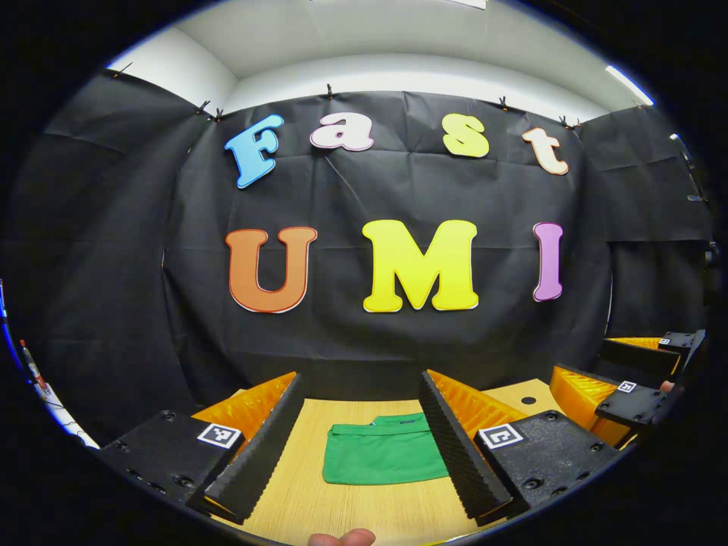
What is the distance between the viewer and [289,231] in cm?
70.2

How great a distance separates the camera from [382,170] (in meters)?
0.71

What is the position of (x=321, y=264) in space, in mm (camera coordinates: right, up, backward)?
(-123, 29, -688)

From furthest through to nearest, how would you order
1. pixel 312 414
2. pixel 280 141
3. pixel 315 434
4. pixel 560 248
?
pixel 280 141
pixel 560 248
pixel 312 414
pixel 315 434

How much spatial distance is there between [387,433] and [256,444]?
0.56 meters

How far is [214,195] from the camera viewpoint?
2.310ft

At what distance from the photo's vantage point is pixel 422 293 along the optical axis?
0.66 meters

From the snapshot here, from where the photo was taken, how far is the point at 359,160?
718 millimetres

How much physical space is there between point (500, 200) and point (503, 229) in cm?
11.8

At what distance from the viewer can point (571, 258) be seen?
0.63 meters

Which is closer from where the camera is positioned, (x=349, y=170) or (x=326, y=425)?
(x=326, y=425)

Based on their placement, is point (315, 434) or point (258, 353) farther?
point (258, 353)

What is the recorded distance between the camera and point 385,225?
683mm

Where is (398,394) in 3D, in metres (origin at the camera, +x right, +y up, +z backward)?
(0.104, -0.423, -0.651)

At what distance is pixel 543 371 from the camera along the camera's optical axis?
0.64m

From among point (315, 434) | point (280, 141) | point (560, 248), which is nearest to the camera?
point (315, 434)

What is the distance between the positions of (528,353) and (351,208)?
792mm

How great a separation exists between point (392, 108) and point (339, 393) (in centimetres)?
116.2

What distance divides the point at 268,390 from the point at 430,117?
102.1cm

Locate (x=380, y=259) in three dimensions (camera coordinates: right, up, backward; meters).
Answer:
(0.045, 0.042, -0.673)

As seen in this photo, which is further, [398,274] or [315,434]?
[398,274]

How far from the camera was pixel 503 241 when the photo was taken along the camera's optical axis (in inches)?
26.21

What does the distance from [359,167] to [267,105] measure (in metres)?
0.59
